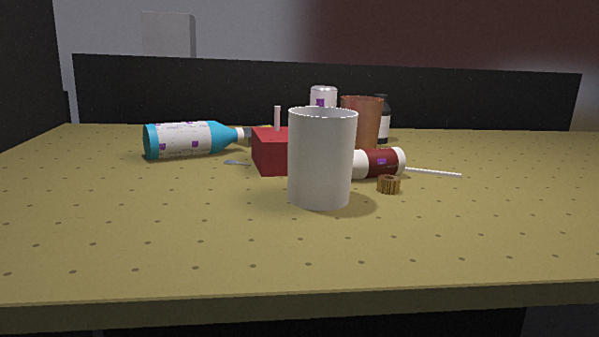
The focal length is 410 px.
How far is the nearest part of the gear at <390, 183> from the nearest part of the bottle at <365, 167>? Approx. 2.7 cm.
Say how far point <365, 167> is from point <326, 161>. Approx. 15.3 cm.
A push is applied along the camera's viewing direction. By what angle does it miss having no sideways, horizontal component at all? Approx. 73 degrees.
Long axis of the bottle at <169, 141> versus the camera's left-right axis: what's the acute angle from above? Approx. 31 degrees.
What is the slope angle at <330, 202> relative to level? Approx. 88 degrees.
